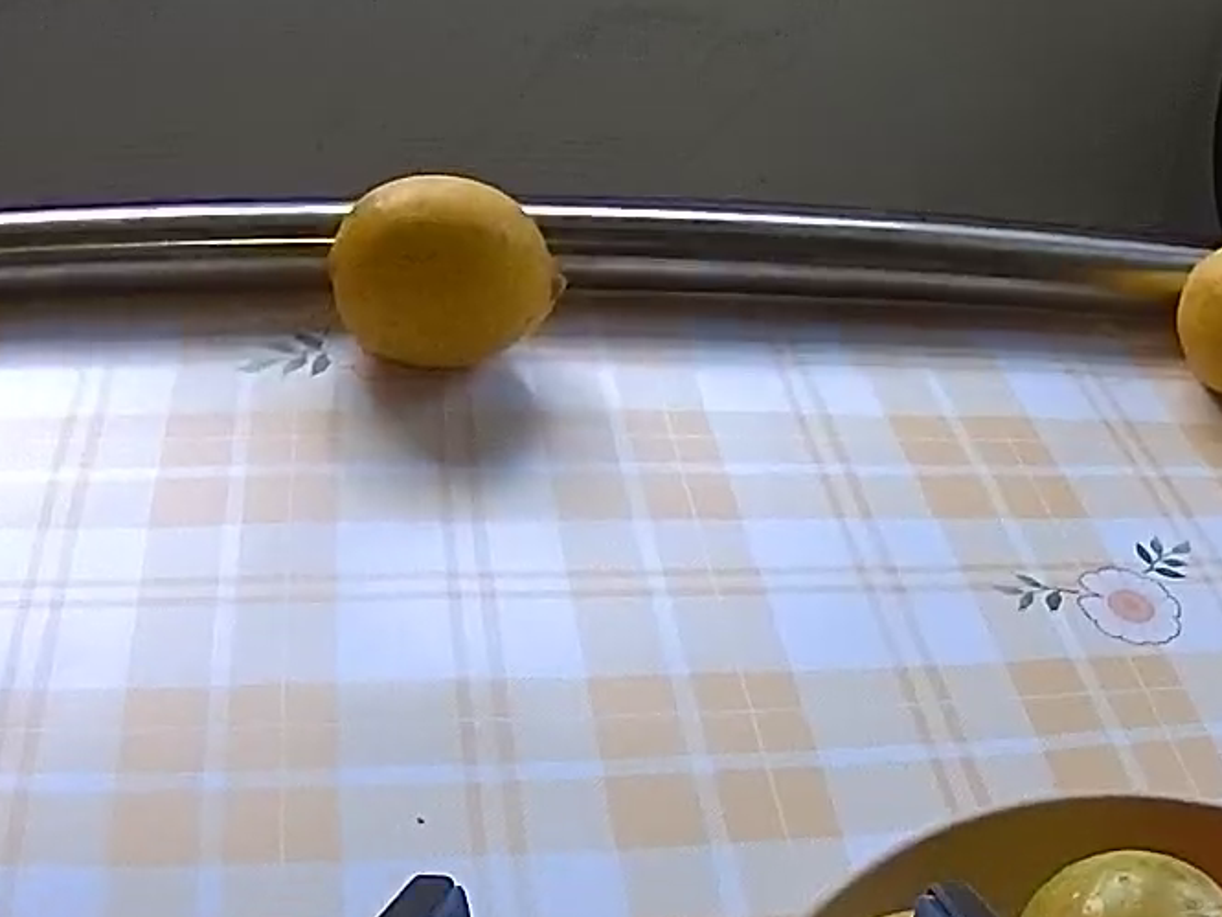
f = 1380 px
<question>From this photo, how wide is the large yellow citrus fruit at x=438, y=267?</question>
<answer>6.0 centimeters</answer>
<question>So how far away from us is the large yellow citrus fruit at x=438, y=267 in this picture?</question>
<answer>36.3 centimeters</answer>
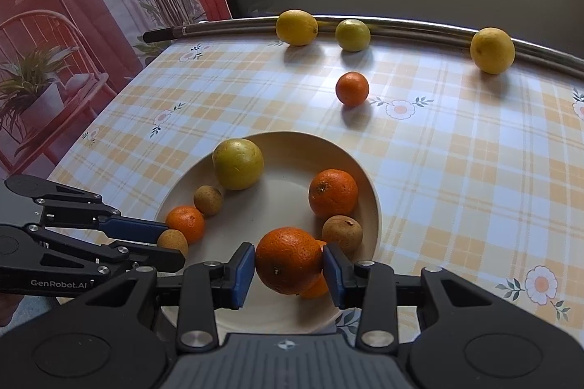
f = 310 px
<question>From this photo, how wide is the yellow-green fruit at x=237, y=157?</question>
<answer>4.4 centimeters</answer>
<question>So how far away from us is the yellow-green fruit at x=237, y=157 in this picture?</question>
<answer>26.2 centimeters</answer>
